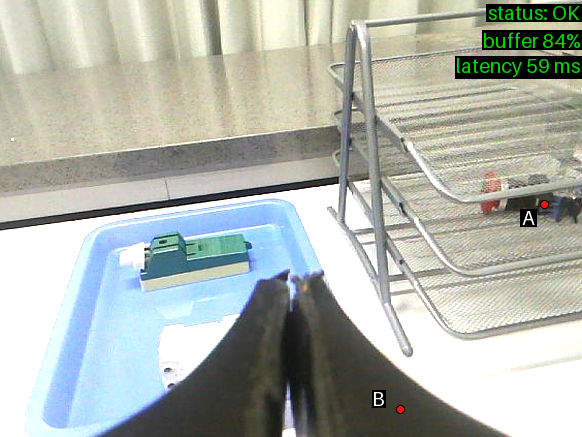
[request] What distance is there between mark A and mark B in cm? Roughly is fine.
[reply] around 58 centimeters
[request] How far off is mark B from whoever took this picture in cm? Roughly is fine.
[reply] around 7 centimeters
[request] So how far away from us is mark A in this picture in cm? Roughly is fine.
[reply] around 58 centimeters
